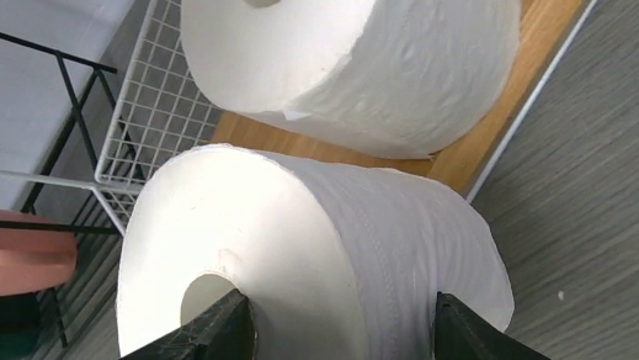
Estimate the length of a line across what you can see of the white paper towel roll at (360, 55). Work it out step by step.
Physical size ≈ 14.0 cm
Opposite edges: (186, 55), (515, 55)
Size in the image = 515 - 186 = 329 px
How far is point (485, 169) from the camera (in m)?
0.234
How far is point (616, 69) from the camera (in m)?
0.203
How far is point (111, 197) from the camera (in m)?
0.329
